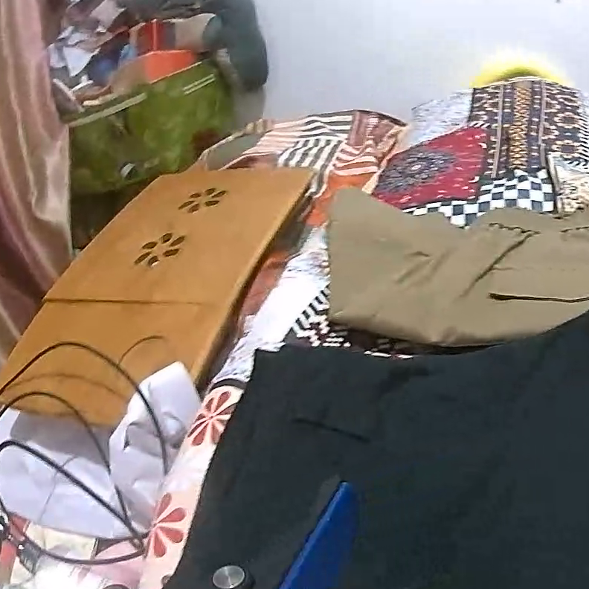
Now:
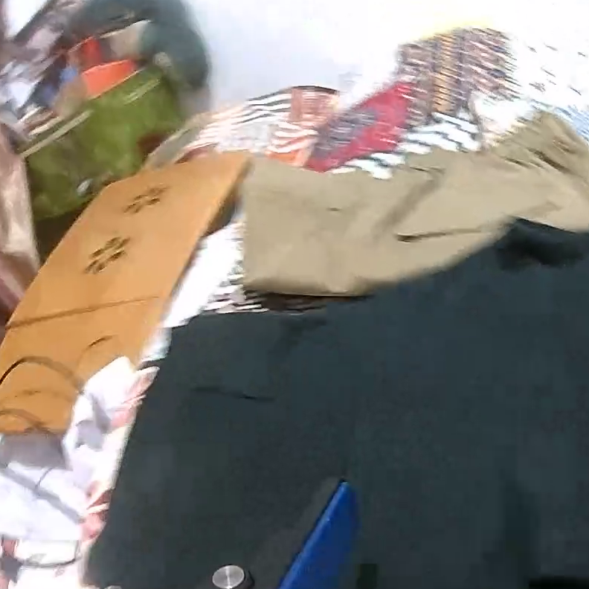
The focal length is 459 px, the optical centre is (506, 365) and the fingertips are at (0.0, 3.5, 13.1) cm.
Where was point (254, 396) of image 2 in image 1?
[357, 436]
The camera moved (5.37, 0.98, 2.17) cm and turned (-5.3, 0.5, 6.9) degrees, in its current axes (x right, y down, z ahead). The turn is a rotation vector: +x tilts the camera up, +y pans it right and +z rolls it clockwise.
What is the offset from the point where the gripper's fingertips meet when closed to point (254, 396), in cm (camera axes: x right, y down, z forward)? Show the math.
In image 1: (357, 436)
Lens distortion: too large to triangulate
Depth by eye: about 21.6 cm
Right of the camera: about -13.3 cm
Down from the camera: about 1.6 cm
From the fingertips = (right, down, depth) - fingertips = (-13.3, 1.6, 21.6) - (0.0, 3.5, 13.1) = (-13.3, -1.9, 8.5) cm
Between the fingers? no
